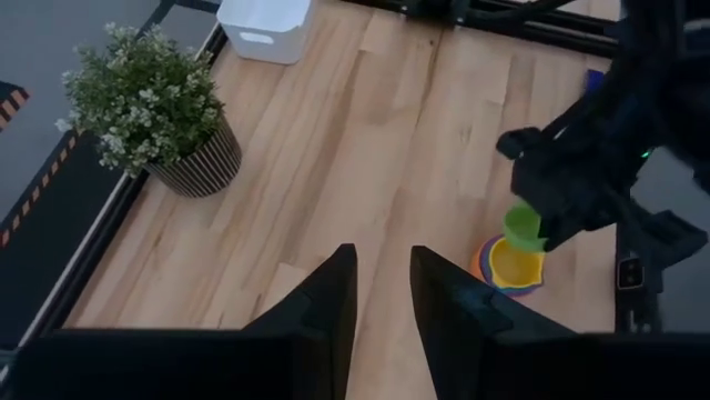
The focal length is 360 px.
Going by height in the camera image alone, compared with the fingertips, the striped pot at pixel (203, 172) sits higher.
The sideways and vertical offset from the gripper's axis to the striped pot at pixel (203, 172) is 22.4 cm to the left and 7.3 cm down.
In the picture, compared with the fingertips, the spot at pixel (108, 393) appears lower.
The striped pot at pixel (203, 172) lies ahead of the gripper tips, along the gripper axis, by 38.3 cm.
